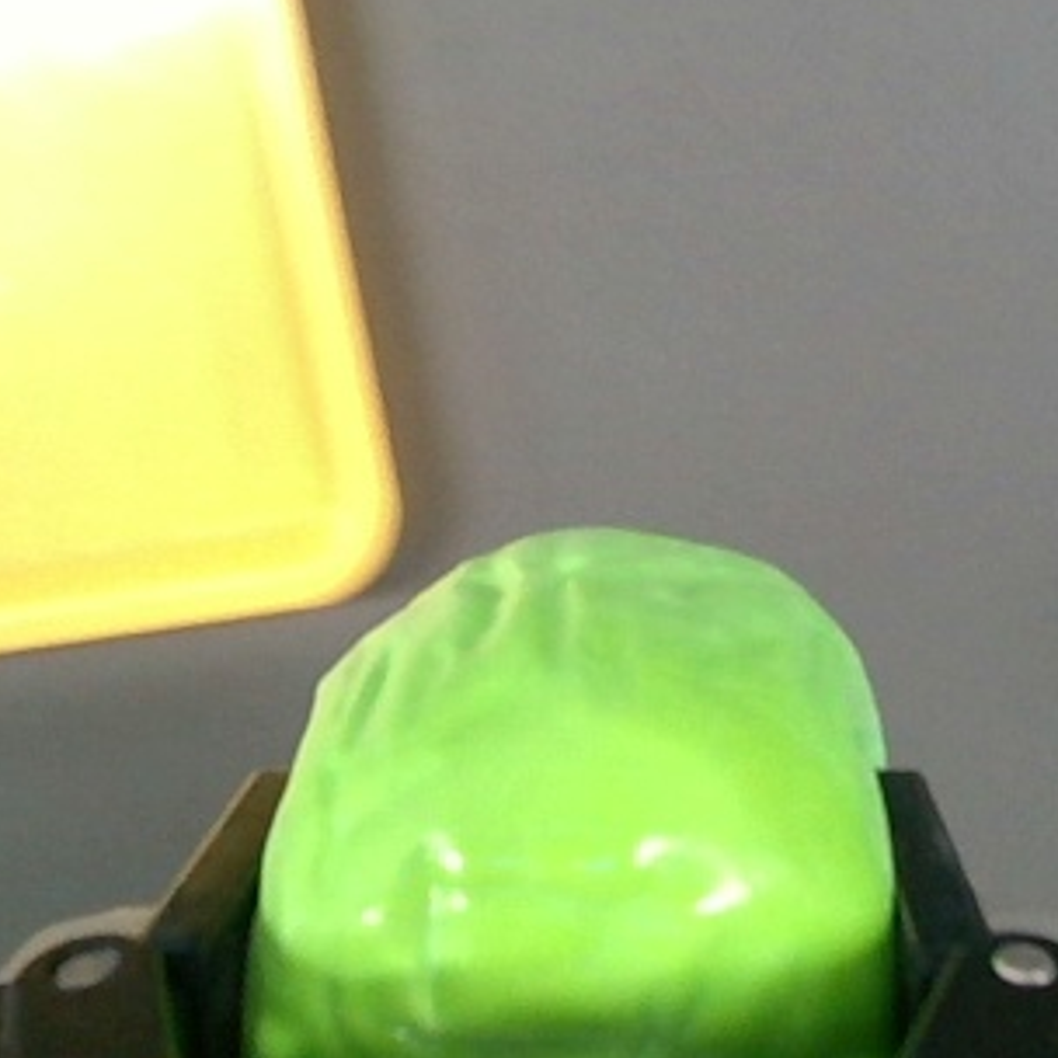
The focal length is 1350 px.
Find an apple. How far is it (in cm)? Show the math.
Location: (572, 854)
Edge pixels: (262, 866), (892, 866)
Apparent size = 892 - 262 = 630 px
Actual size ~ 6.1 cm
Depth = focal length * actual size / apparent size = 1350 * 6.1 / 630 = 13.1 cm
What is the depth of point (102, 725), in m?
0.496
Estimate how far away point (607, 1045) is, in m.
0.118
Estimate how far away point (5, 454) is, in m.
0.480
